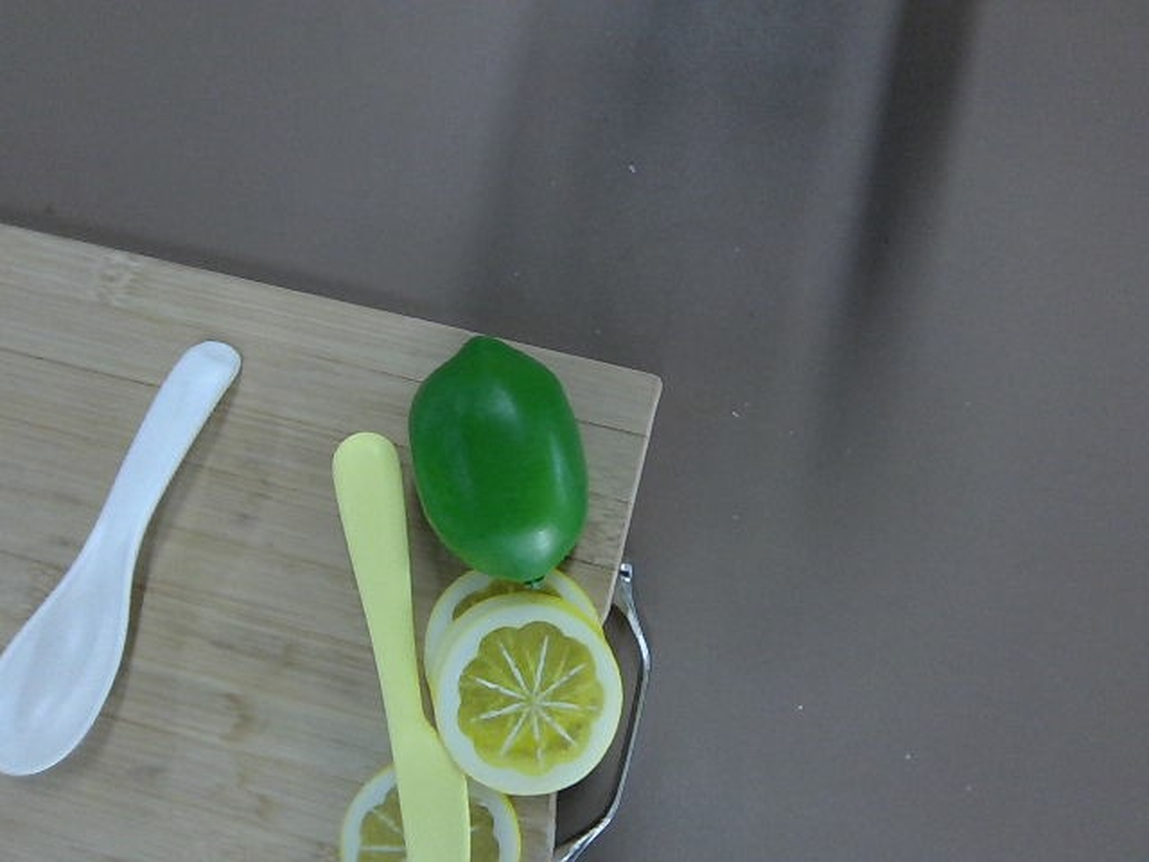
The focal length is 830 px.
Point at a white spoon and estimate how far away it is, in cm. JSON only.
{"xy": [61, 659], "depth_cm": 26.2}
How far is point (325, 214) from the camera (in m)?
0.284
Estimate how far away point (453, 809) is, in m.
0.254
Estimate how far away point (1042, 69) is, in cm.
26.9
